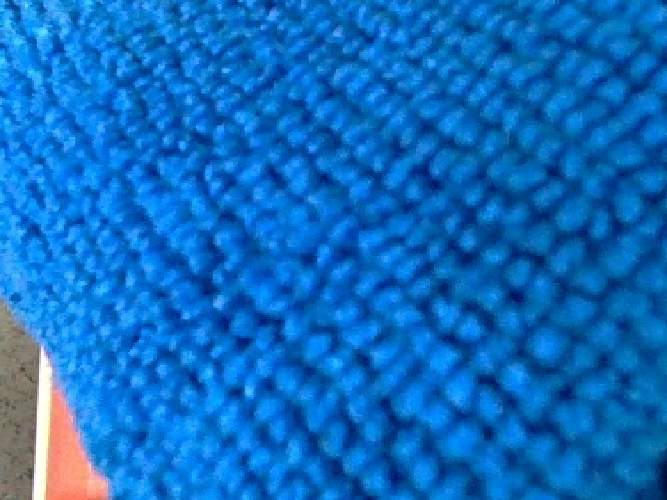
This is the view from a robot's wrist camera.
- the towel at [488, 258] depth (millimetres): 63
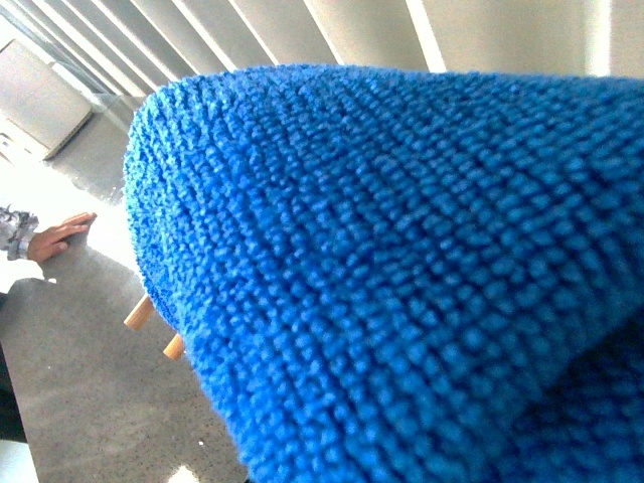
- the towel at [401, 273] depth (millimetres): 59
